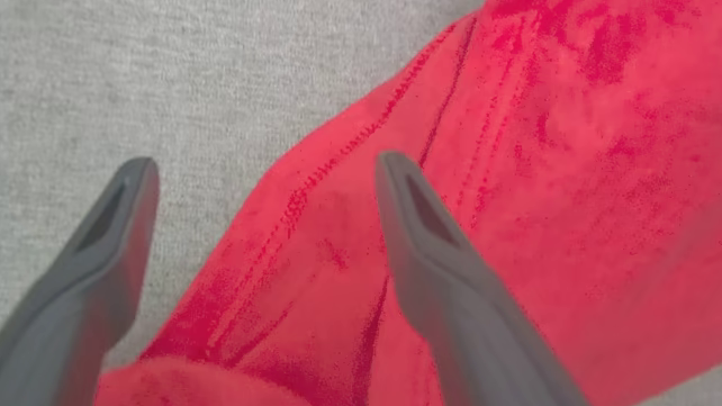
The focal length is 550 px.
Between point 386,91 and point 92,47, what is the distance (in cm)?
10.0

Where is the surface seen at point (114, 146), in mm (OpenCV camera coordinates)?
(-78, -17, 165)

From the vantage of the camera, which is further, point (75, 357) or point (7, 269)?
point (7, 269)

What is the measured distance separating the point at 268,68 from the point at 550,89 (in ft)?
0.305

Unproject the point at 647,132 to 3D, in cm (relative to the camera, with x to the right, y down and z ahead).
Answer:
(8.5, -2.2, 17.3)

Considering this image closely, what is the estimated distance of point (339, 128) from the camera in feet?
0.595

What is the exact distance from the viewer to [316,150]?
0.579 ft

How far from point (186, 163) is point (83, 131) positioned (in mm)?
34

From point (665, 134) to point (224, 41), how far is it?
0.143m

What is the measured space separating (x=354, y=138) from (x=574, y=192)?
0.221ft

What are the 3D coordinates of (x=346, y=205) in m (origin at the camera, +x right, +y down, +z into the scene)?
(-0.005, 0.001, 0.166)

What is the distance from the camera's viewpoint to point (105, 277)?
75mm

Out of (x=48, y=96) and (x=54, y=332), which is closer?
(x=54, y=332)

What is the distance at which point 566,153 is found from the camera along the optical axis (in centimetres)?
17.4

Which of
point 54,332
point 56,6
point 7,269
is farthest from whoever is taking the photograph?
point 56,6

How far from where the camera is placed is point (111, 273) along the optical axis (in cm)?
7.7

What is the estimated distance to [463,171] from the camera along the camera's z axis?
176 millimetres

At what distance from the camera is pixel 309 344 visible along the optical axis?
0.544 feet

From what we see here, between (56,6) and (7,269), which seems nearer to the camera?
(7,269)

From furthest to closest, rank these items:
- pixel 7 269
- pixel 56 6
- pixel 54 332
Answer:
pixel 56 6, pixel 7 269, pixel 54 332

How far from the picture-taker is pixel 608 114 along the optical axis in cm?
17.4

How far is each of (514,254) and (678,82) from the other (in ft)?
0.235

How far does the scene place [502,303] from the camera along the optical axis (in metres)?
0.077
